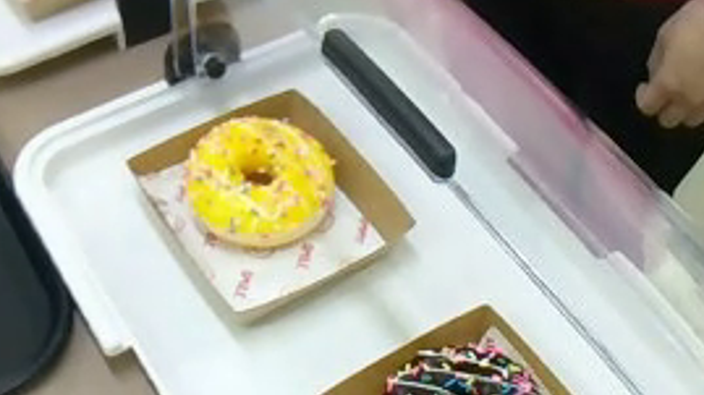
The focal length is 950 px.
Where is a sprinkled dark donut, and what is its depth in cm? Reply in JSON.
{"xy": [477, 388], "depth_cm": 50.2}
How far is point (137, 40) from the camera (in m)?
0.70
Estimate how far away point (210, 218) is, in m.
0.58
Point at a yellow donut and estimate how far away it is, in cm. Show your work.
Position in the image: (263, 179)
Opposite edges: (189, 183), (333, 183)
Apparent size = 333 − 189 = 144 px
True size ≈ 9.0 cm
Depth = focal length × true size ÷ apparent size = 950 × 9.0 ÷ 144 = 59.4 cm
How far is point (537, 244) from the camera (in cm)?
41.9
